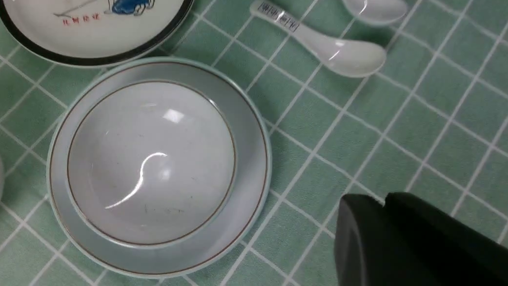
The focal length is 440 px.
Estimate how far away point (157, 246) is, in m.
0.32
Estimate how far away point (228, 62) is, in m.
0.41
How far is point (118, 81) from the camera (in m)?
0.38
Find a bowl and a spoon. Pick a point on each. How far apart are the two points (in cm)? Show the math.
Bowl: pixel (152, 152), depth ~ 36.8 cm
Spoon: pixel (353, 57), depth ~ 38.7 cm
Offset in the image plane ~ 19.2 cm
Depth offset = 38.7 - 36.8 = 1.9 cm
Straight-line distance = sqrt(offset in the image plane**2 + depth offset**2) = sqrt(19.2**2 + 1.9**2) = 19.3 cm
